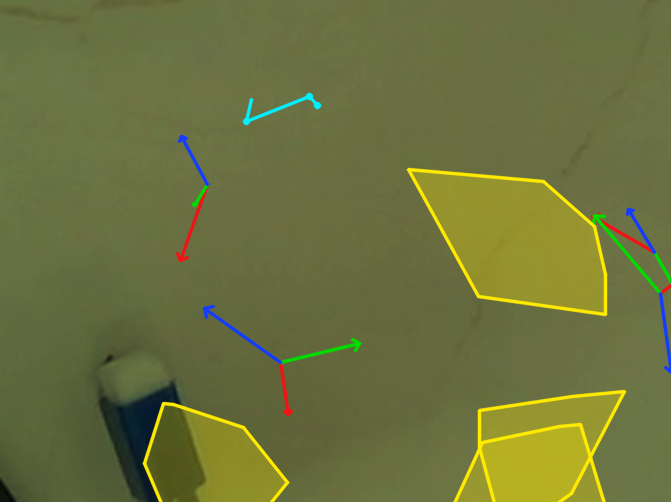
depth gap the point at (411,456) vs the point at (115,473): 42mm
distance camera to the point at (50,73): 199mm
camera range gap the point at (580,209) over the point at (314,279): 49mm
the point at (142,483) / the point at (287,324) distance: 50mm
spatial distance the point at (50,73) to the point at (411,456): 125mm
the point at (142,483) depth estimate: 199mm
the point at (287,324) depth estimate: 228mm
